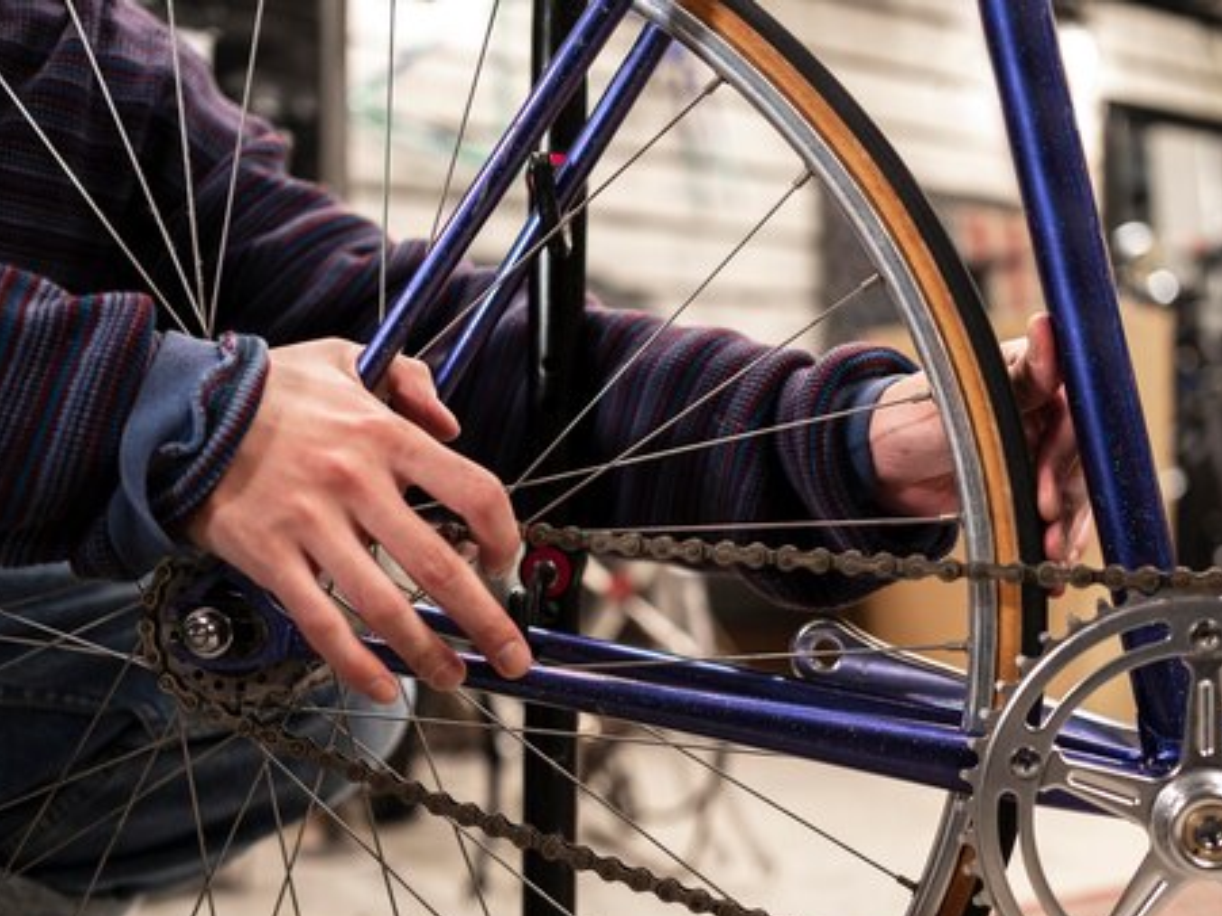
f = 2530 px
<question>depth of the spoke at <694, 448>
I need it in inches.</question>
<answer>43.5 in.</answer>
